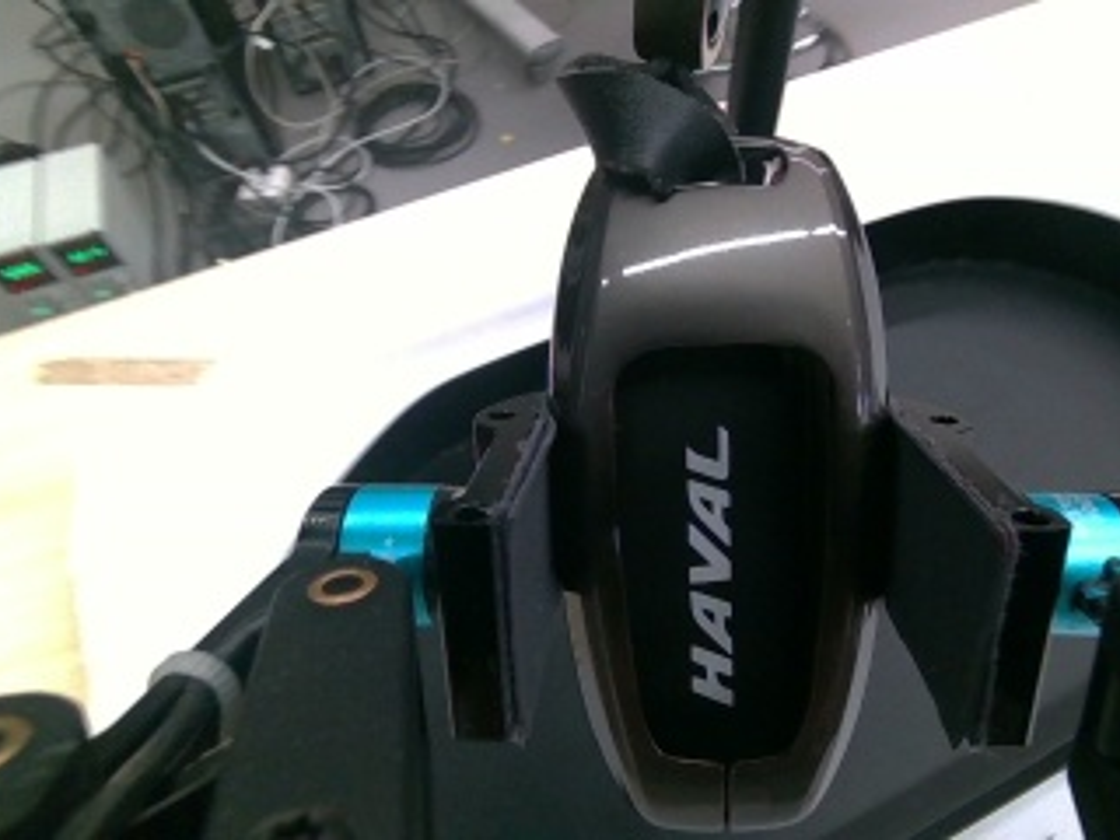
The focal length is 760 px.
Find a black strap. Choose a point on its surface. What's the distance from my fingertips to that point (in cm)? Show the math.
Where the fingertips would meet: at (705, 470), depth ≈ 11.4 cm
Black strap: at (659, 131), depth ≈ 8.4 cm
Forward = object depth - fingertip depth = 8.4 - 11.4 = -3.0 cm
Right of the fingertips ≈ -0.8 cm
Down from the fingertips ≈ -3.9 cm
Straight-line distance = sqrt(forward^2 + right^2 + down^2) = sqrt((-3.0)^2 + (-0.8)^2 + (-3.9)^2) = 5.0 cm
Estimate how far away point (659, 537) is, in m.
0.08
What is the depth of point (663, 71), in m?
0.09
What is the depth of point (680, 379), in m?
0.08
